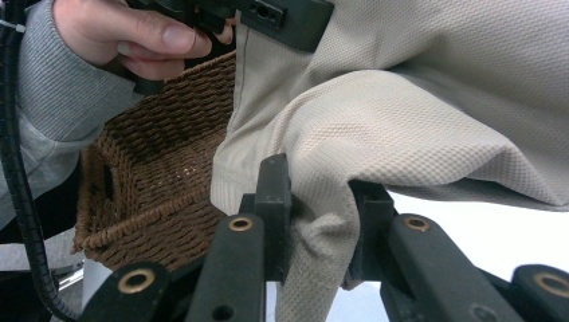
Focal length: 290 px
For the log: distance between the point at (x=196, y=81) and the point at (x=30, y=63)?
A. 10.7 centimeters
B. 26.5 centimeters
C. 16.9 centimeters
B. 26.5 centimeters
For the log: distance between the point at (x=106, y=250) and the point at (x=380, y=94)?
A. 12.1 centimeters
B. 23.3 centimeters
B. 23.3 centimeters
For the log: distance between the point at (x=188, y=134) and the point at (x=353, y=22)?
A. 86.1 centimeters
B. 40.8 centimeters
B. 40.8 centimeters
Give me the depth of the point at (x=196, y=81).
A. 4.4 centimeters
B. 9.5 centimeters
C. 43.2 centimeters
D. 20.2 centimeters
C. 43.2 centimeters
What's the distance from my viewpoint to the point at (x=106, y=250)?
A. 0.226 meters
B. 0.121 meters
A. 0.226 meters
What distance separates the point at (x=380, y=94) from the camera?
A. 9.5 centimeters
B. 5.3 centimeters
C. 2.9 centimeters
A. 9.5 centimeters
